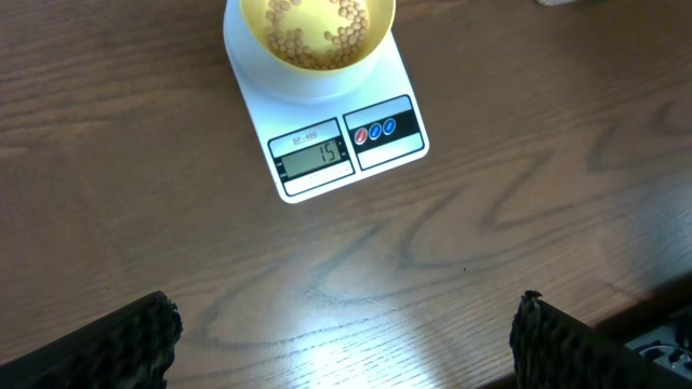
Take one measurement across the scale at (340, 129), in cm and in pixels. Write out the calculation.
Actual size ≈ 15.0 cm
Opposite edges: (248, 107), (398, 53)
Apparent size = √((398 - 248)² + (107 - 53)²) = 159 px
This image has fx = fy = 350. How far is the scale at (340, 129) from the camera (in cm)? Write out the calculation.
Distance from the camera = focal length · actual size / apparent size = 350 · 15.0 / 159 = 33.0 cm
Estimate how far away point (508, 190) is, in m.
0.367
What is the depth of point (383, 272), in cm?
34.8
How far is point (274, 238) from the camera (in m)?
0.337
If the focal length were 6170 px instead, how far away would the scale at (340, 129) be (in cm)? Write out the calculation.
Distance from the camera = focal length · actual size / apparent size = 6170 · 15.0 / 159 = 582.1 cm
